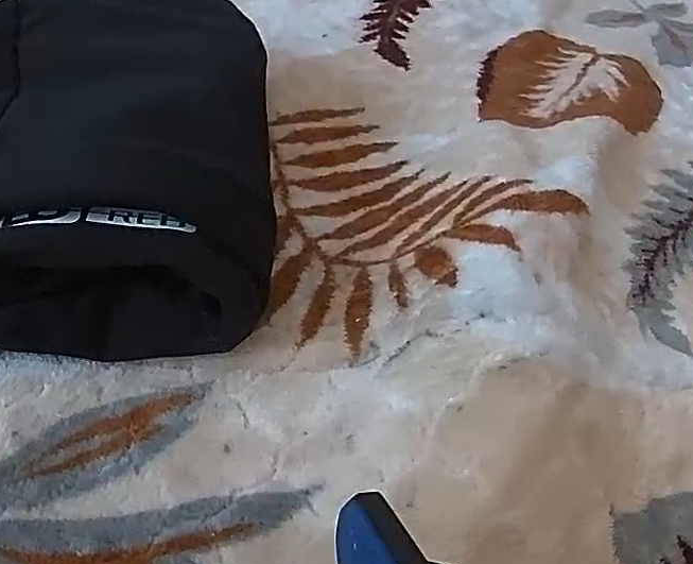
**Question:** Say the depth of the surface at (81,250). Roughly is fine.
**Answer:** 167 mm, roughly.

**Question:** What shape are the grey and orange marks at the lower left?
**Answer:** They are long, narrow leaf shapes with pointed tips.

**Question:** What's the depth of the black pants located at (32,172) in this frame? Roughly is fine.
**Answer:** Roughly 173 mm from the viewpoint.

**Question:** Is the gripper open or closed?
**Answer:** Can't tell; only one blue tip is visible

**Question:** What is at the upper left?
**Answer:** A folded black garment

